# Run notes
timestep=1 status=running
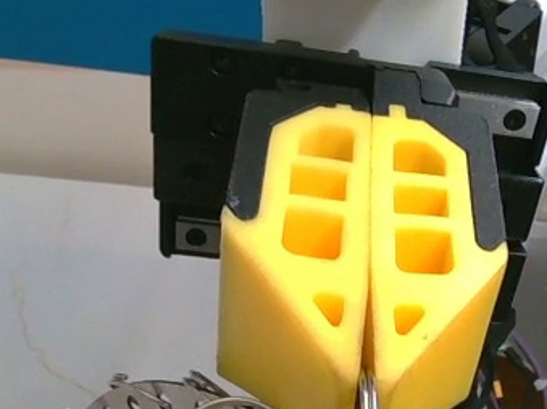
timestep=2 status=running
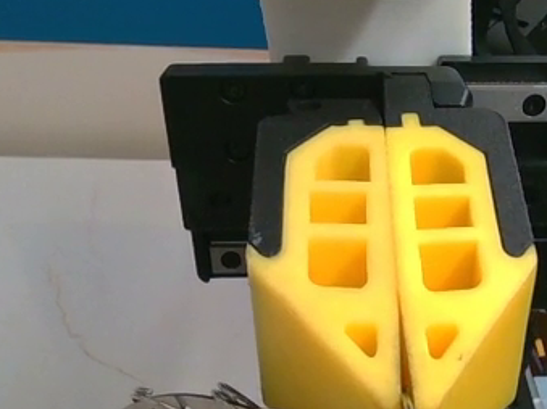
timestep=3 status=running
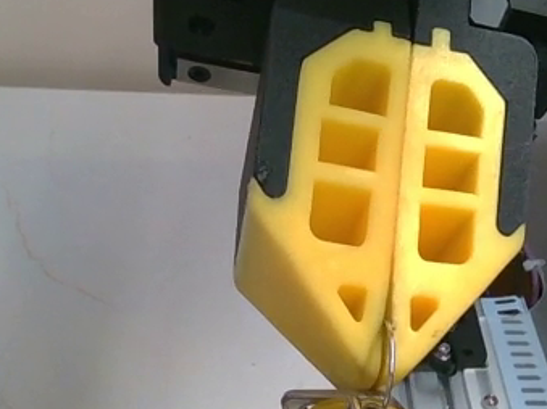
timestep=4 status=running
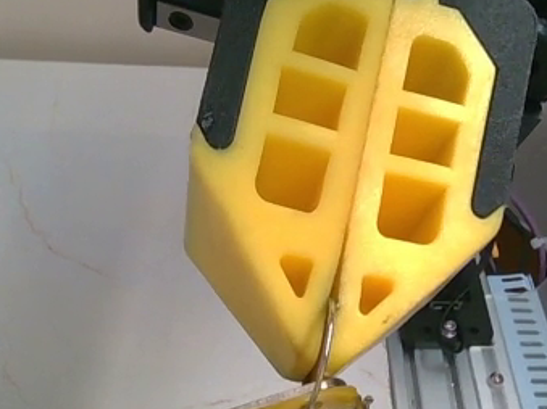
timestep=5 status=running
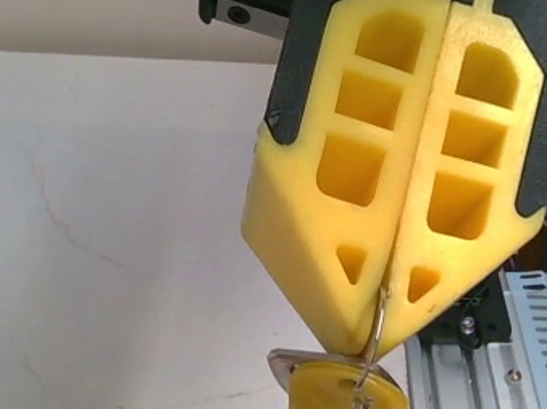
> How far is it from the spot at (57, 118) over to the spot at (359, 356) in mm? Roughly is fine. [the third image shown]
673
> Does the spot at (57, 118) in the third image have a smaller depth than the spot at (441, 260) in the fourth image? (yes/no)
no
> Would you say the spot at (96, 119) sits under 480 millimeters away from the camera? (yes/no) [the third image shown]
no
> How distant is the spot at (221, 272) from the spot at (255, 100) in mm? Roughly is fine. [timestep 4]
28
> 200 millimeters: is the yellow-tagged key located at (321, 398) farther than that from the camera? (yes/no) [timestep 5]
no
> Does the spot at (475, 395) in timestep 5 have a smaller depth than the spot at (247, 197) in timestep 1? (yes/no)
no
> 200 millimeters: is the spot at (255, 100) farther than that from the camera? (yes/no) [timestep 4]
no
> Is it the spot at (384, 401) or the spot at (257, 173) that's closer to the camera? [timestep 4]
spot at (257, 173)
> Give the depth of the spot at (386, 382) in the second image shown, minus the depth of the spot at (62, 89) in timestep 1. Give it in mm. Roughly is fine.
-656
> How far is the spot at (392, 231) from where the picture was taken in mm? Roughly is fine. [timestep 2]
111
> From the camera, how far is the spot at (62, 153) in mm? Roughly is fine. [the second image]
799
